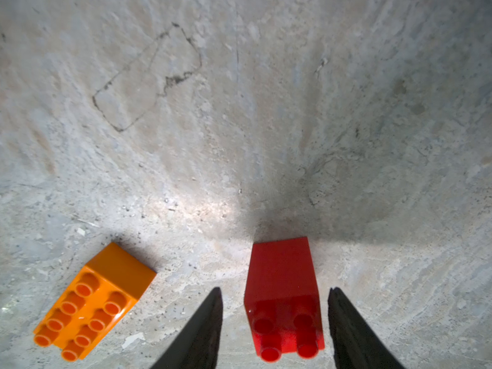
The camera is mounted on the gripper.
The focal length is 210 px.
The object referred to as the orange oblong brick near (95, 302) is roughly 6.7 cm long.
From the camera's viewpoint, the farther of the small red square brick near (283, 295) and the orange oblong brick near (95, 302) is the orange oblong brick.
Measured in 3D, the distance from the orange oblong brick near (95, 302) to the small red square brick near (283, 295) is 10.7 cm.
